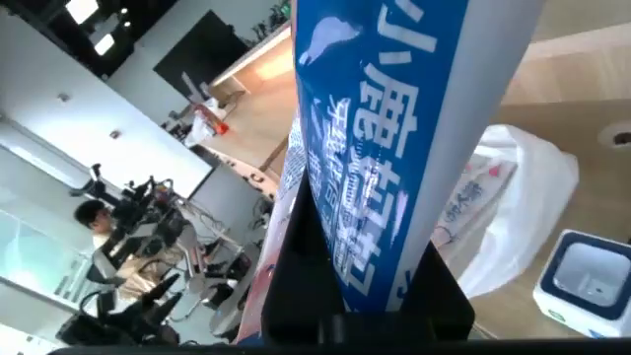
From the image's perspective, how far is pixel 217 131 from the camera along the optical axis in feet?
5.28

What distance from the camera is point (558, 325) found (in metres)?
0.42

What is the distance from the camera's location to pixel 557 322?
16.82 inches

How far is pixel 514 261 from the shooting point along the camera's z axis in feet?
1.61
